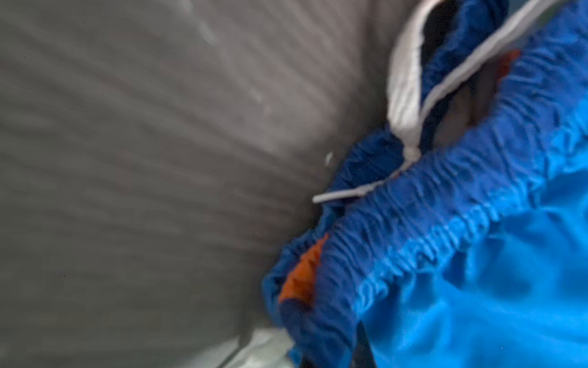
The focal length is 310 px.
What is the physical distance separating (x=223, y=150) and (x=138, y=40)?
24 millimetres

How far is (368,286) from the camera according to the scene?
8.4 cm

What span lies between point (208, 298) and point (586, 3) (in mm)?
101

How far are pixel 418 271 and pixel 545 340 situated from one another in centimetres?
4.9

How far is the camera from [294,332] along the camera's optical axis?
3.14 inches

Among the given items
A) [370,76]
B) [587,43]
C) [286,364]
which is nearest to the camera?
[587,43]

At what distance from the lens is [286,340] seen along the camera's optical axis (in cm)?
10.7

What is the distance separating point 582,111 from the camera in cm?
5.8

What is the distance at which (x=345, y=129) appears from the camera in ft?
0.278

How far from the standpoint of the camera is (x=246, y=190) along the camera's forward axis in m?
0.074

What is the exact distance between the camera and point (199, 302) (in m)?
0.079

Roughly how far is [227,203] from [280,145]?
1.7cm

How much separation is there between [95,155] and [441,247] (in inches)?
3.21

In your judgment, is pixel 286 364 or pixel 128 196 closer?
pixel 128 196

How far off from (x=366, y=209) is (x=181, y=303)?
0.050 metres

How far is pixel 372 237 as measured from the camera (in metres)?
0.083

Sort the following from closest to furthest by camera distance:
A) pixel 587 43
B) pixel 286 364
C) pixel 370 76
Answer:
pixel 587 43
pixel 370 76
pixel 286 364

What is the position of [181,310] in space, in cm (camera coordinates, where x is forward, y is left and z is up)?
(7.8, 2.5, -2.7)

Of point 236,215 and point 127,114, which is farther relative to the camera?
point 236,215

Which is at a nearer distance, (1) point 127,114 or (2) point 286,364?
(1) point 127,114

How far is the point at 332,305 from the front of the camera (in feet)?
0.261

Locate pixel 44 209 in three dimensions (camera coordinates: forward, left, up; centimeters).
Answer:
(5.4, 3.9, -0.3)

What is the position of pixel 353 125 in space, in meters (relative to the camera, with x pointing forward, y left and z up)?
(0.086, -0.017, 0.016)
